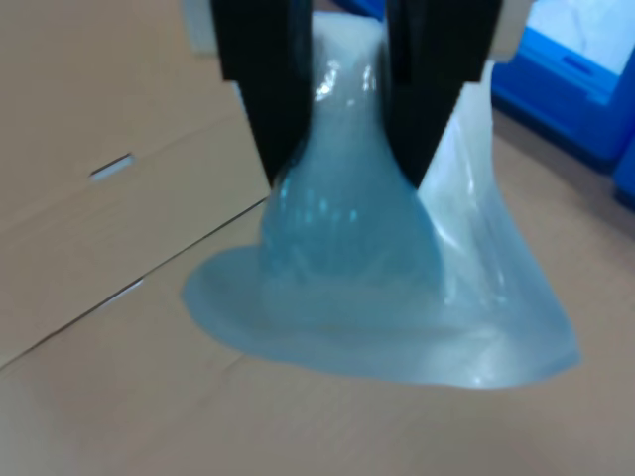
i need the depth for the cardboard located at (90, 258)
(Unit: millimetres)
~344 millimetres
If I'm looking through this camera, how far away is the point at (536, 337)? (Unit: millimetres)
~322 millimetres
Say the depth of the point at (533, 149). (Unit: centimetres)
~41.0 centimetres
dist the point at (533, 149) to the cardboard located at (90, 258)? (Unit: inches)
~11.3 inches
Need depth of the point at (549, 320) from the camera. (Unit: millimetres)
~327 millimetres
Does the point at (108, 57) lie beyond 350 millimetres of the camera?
Yep
